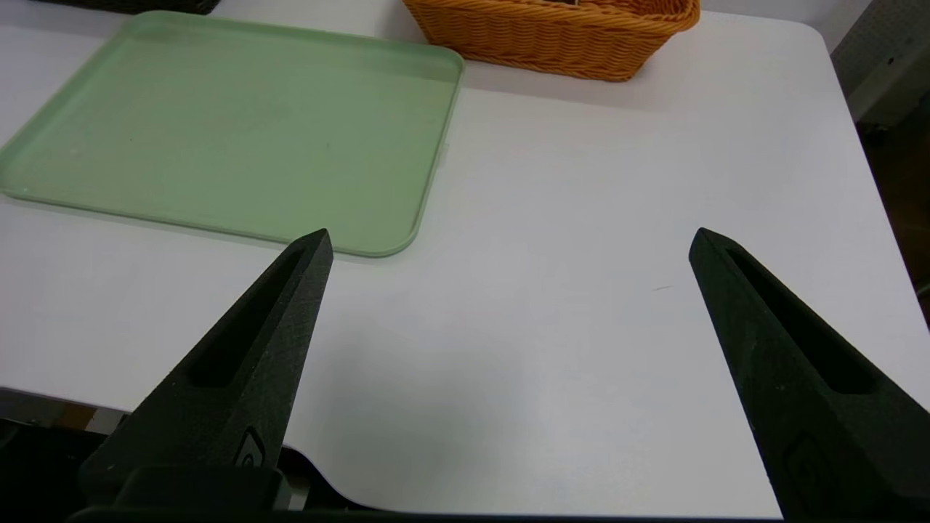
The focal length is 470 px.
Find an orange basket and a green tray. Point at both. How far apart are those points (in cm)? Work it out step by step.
Orange basket: at (592, 38), depth ≈ 44.1 cm
Green tray: at (253, 129), depth ≈ 44.4 cm
Difference across the image ≈ 33.1 cm
Depth difference = 44.4 − 44.1 = 0.3 cm
Total distance = √(difference across the image² + depth difference²) = √(33.1² + 0.3²) = 33.1 cm
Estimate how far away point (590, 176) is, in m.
0.426
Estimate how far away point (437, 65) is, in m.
0.498
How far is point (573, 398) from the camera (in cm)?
32.1
